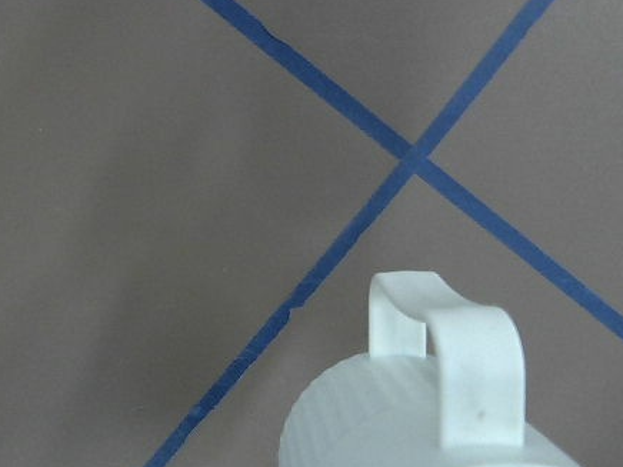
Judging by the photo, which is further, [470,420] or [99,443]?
[99,443]

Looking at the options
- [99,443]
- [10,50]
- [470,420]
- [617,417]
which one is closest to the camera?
[470,420]

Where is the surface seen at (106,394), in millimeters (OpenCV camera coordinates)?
(-115, 90, 362)

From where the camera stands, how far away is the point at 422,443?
14.6cm

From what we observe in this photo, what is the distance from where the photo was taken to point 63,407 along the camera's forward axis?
36.1 centimetres

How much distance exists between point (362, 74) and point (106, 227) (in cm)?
15.2

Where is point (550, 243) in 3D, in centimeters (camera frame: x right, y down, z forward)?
(12.7, 0.6, 36.4)

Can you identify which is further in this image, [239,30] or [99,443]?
[99,443]

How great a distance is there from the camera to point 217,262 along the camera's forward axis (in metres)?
0.350

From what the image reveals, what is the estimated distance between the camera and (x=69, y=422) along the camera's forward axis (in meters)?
0.364

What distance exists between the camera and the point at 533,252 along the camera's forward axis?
36.5 centimetres

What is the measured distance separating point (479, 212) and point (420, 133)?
53 millimetres

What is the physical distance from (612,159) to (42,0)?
29.5cm

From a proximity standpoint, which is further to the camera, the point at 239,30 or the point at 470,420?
the point at 239,30

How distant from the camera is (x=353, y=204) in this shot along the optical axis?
35.0 centimetres

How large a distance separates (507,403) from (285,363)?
234 mm

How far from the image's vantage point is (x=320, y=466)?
0.539ft

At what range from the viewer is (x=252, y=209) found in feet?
1.134

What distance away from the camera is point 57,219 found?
13.27 inches

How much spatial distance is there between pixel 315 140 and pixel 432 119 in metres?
0.060

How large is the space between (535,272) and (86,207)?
240mm

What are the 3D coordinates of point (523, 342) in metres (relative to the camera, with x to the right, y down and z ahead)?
(0.117, 0.060, 0.376)

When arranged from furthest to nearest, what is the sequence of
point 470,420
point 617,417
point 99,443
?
point 617,417 > point 99,443 > point 470,420
